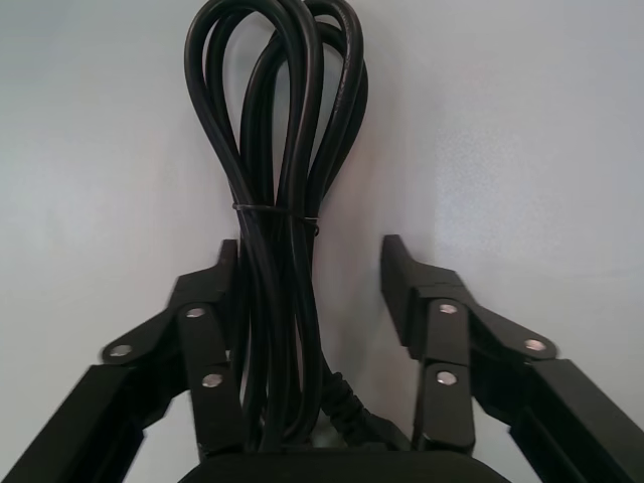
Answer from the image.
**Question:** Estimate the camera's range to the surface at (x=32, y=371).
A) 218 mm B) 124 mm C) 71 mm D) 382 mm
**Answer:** A

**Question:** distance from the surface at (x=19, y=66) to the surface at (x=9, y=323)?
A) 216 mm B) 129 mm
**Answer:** B

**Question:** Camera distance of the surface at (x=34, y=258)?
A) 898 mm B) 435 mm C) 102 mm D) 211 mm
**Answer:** D

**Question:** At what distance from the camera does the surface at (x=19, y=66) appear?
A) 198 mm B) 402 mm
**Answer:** A

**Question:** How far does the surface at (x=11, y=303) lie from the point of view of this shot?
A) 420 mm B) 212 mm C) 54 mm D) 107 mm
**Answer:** B

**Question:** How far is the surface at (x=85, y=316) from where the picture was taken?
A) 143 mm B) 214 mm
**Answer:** B

